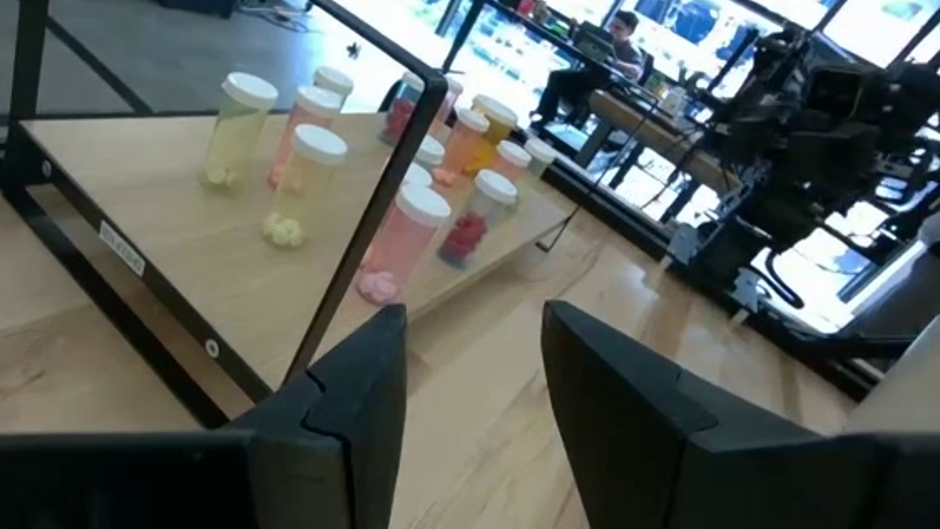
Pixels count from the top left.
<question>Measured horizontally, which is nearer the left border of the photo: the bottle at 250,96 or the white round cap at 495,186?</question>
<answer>the bottle</answer>
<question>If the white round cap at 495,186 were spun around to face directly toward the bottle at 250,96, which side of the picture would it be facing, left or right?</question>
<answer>left</answer>
